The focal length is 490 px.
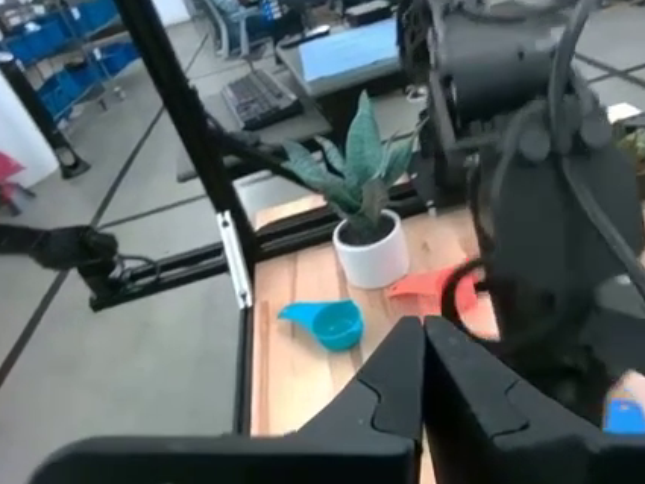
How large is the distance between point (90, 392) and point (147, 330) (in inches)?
14.01

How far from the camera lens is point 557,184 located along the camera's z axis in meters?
0.200

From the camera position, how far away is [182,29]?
560.1 centimetres

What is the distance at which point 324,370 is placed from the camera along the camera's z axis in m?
0.610

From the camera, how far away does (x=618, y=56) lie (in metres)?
3.439

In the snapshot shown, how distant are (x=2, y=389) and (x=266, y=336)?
213.4 cm

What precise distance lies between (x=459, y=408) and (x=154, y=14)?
70.1 cm

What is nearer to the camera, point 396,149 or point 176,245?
point 396,149

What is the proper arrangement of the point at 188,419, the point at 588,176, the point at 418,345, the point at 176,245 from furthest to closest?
the point at 176,245 → the point at 188,419 → the point at 588,176 → the point at 418,345

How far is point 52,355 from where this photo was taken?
2.383 metres

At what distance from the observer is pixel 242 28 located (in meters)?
4.410

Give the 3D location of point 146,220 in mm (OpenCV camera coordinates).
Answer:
(-1127, -135, 3310)

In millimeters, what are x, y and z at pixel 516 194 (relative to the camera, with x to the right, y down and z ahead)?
(82, -20, 201)

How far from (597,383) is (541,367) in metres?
0.029

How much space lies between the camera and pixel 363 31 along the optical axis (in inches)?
55.51

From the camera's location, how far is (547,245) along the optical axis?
204 mm

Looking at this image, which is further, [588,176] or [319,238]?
[319,238]

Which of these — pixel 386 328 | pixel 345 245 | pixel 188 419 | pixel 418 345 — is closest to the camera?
pixel 418 345

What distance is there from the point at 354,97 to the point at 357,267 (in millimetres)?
576

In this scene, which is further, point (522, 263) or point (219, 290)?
point (219, 290)

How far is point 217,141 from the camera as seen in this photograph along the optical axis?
0.753 m

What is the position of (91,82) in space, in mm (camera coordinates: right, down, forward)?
(-2486, -1726, 5630)

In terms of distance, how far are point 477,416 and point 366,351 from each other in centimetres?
56.6
